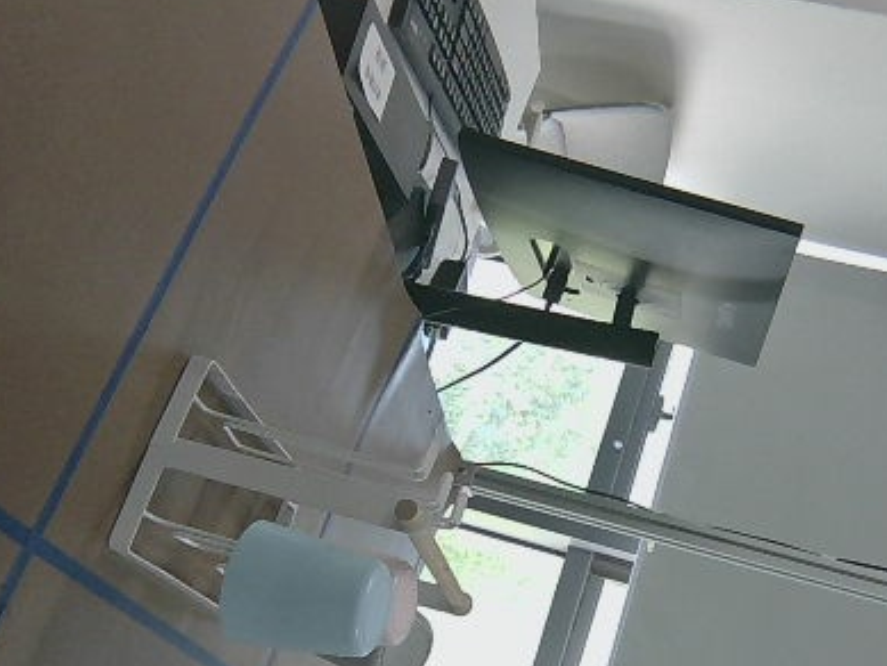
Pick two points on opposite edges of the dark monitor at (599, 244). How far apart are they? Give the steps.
Actual size ≈ 31.1 cm
Edges: (482, 211), (778, 295)
Size in the image = √((778 − 482)² + (295 − 211)²) = 308 px
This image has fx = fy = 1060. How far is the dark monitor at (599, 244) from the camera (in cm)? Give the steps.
Depth = focal length × actual size / size in the image = 1060 × 31.1 / 308 = 107.0 cm
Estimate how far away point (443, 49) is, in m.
1.198
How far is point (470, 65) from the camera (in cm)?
129.4
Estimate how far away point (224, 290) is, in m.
0.686
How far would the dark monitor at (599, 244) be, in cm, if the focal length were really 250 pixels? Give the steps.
Depth = focal length × actual size / size in the image = 250 × 31.1 / 308 = 25.2 cm
